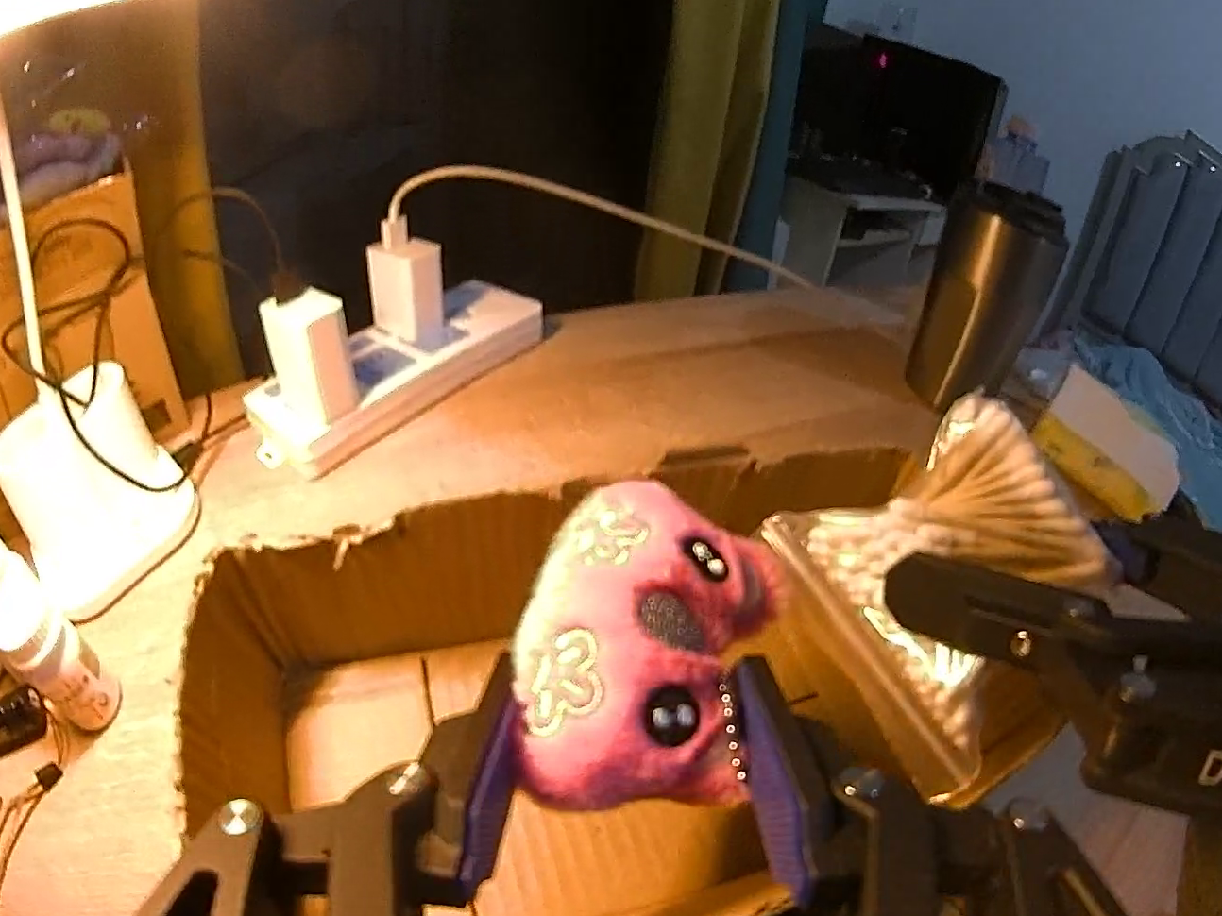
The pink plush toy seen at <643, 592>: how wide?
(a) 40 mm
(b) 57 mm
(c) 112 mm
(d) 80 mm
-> (a) 40 mm
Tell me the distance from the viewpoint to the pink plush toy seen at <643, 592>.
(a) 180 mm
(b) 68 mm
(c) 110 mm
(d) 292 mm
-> (c) 110 mm
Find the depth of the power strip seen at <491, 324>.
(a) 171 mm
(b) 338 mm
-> (b) 338 mm
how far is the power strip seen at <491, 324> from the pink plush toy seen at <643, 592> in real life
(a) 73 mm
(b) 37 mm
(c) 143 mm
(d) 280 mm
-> (d) 280 mm
